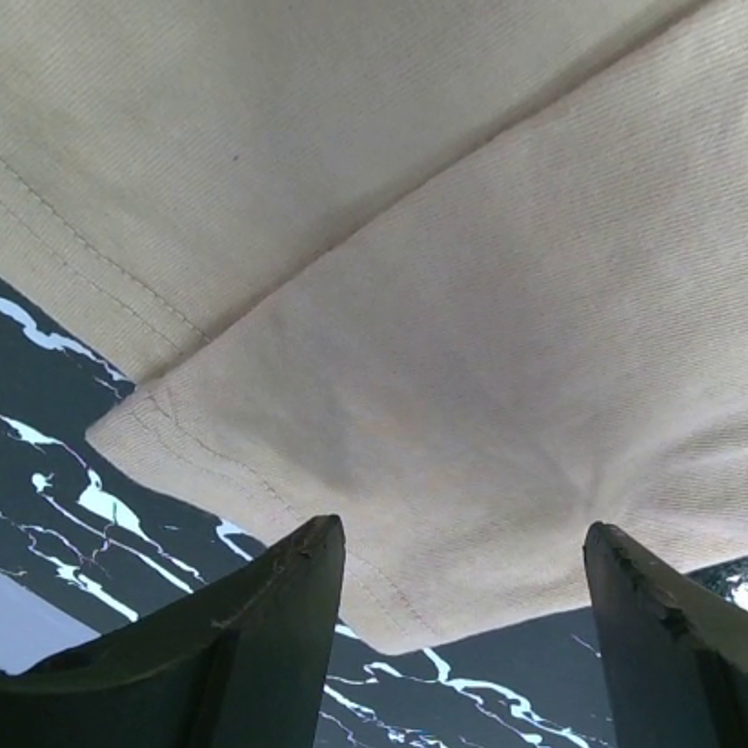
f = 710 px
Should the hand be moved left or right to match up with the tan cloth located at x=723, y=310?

Right

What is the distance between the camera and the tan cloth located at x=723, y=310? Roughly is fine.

5 inches

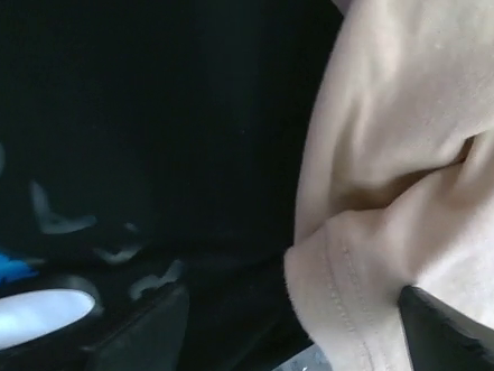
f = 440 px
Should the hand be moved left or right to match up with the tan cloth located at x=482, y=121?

Right

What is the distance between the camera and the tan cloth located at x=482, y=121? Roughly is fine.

5 inches

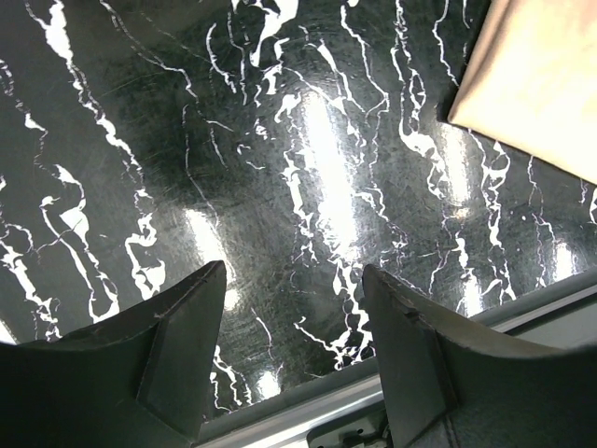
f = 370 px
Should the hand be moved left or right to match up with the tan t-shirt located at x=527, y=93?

Right

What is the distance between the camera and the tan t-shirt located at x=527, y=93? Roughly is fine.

10 inches

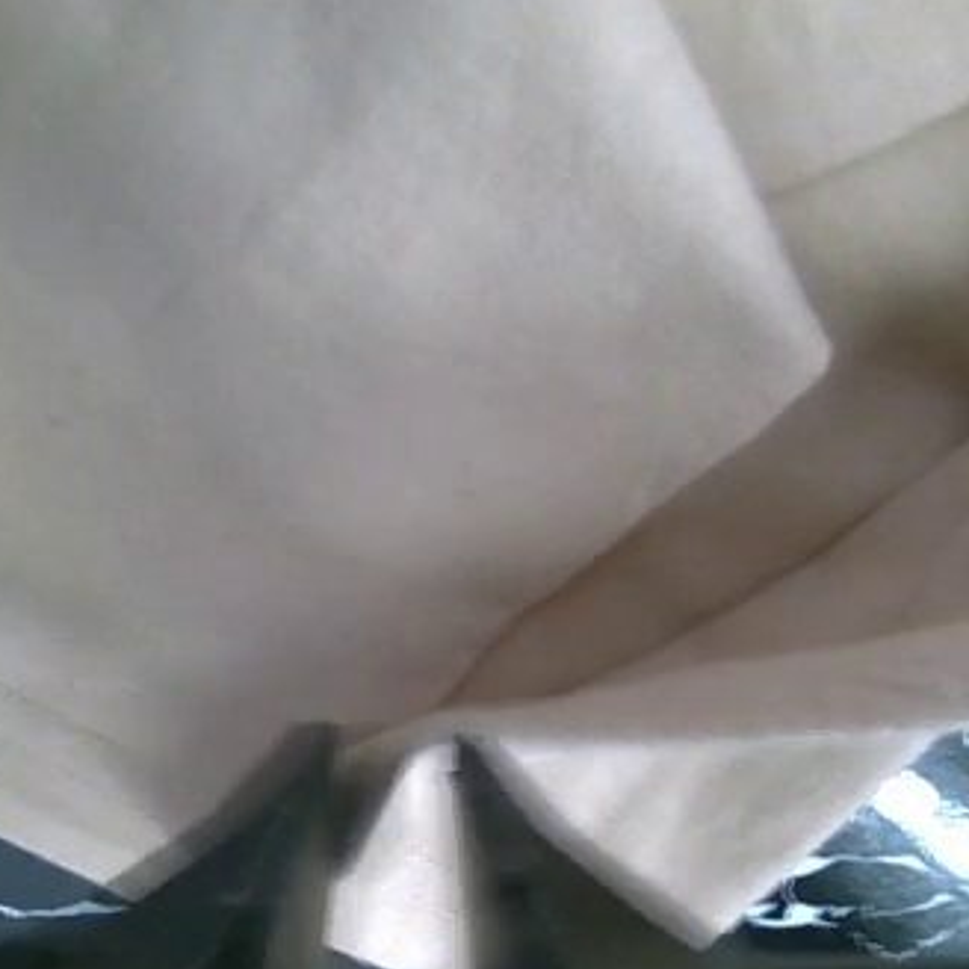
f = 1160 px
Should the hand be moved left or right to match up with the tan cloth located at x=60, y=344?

Left

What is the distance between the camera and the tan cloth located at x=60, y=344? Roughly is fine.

5 inches

